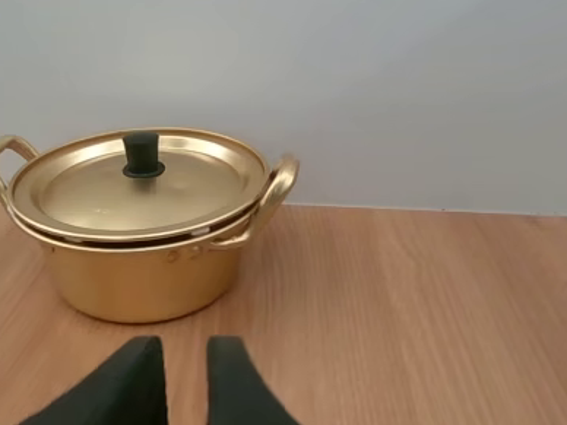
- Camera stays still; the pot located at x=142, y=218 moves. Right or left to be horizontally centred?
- Right
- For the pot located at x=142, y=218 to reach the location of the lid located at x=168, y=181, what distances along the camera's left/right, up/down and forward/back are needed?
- Right 1.0 cm, up 2.3 cm, forward 3.6 cm
